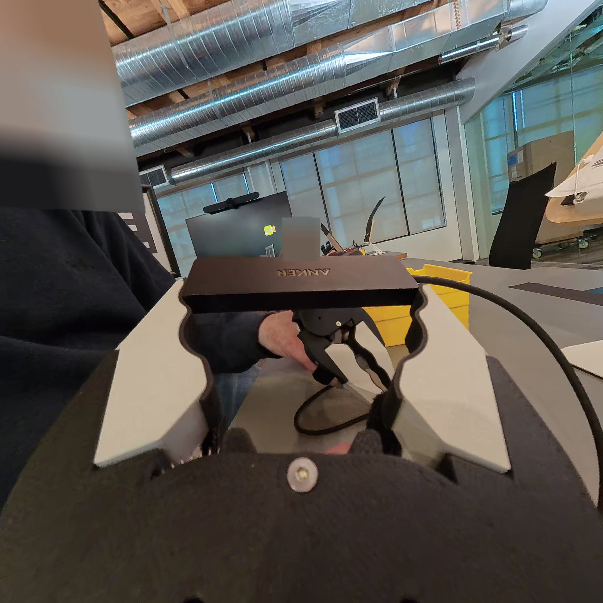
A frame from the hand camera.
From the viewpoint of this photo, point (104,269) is 33 centimetres away.
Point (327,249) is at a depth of 249 centimetres.
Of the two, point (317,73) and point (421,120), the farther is point (421,120).
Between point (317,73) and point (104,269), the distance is 357 centimetres.
